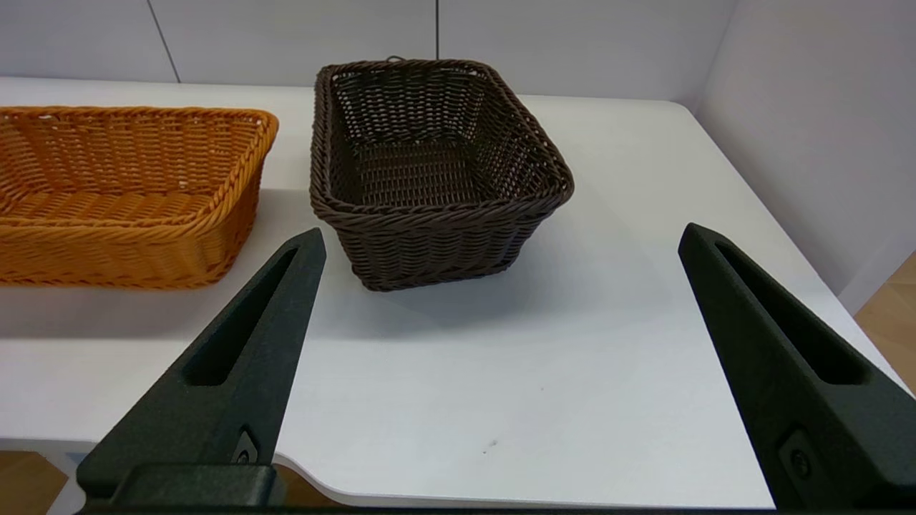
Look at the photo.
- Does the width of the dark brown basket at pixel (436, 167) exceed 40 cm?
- No.
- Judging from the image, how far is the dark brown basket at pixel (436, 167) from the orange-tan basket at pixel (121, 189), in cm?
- Approximately 33.2 cm.
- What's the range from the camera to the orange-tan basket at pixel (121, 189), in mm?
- The depth is 474 mm.
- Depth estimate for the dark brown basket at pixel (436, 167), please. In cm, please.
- Estimated at 53.7 cm.
